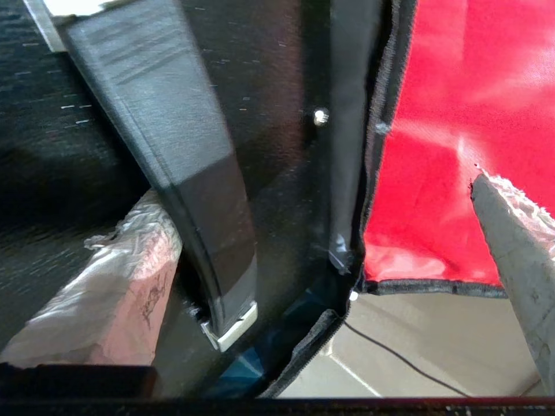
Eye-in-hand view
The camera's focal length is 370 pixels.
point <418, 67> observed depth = 0.18 m.
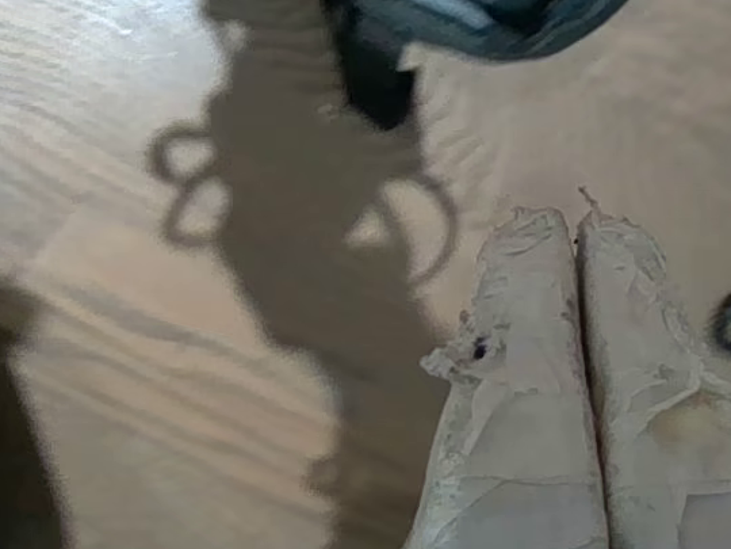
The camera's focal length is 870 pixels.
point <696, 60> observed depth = 0.58 m.
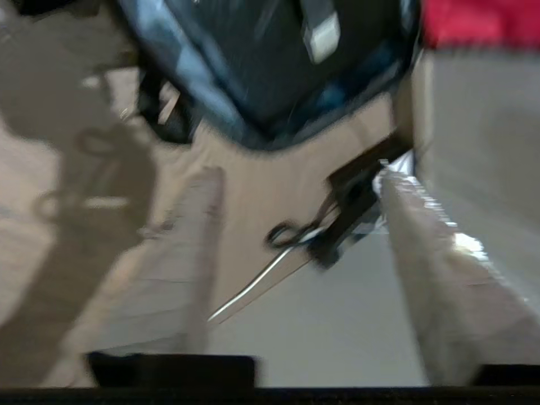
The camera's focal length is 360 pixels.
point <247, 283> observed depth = 0.75 m.
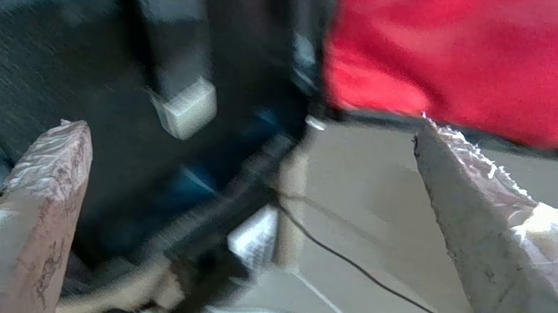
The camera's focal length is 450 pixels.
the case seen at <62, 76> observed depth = 0.17 m.
